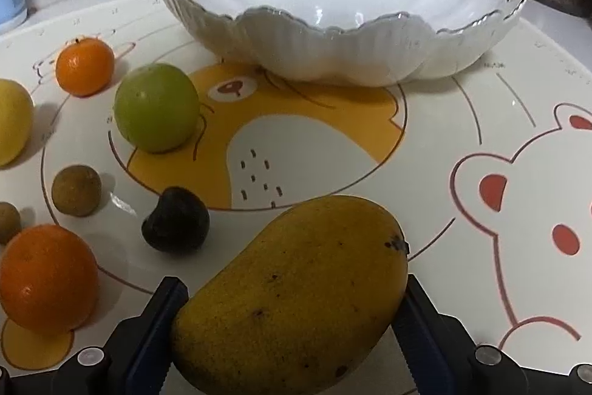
Operator: If the camera photo were rotated 180 degrees, which side of the yellow mango would the green apple appear on: left or right?
Robot: right
Operator: From the camera's view, which side of the yellow mango faces away from the green apple, left or right, so a sideways reach there won't hit the green apple?
Robot: right
Operator: Pushing it away from the image centre, which direction does the dark plum go: right or left?
Robot: left
Operator: In OpenGL-style texture coordinates with v = 0 at the bottom of the image, which has the smaller v, the dark plum or the green apple?
Robot: the dark plum
Operator: After exchanging the positions of the green apple and the yellow mango, would the camera see the yellow mango as the nearer of the two?
Robot: no
Operator: Pushing the dark plum from its right side in the image, would it travel toward the edge or the middle of the photo?
Robot: the edge
